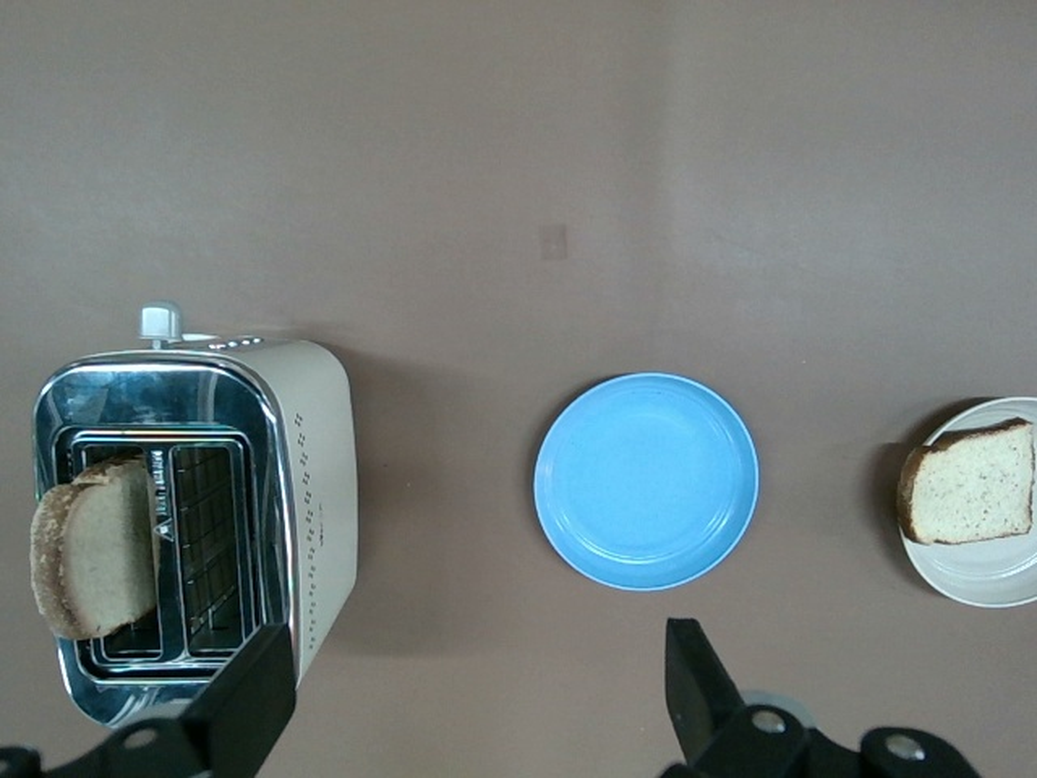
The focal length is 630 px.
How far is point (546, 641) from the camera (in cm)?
59.5
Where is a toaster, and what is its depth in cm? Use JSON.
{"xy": [235, 422], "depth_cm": 37.2}
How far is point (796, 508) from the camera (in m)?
0.581
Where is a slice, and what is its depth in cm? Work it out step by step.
Position in the image: (966, 485)
Opposite edges: (963, 431), (969, 542)
Apparent size = sqrt((969 - 963)^2 + (542 - 431)^2) = 111 px
Real size: about 10.2 cm
Distance from the camera = focal length * real size / apparent size = 630 * 10.2 / 111 = 57.9 cm
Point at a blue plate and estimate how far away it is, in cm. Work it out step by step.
Position in the image: (645, 482)
Opposite edges: (535, 481), (757, 481)
Apparent size = 757 - 535 = 222 px
Real size: about 19.8 cm
Distance from the camera = focal length * real size / apparent size = 630 * 19.8 / 222 = 56.2 cm
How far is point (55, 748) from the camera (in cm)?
59.8
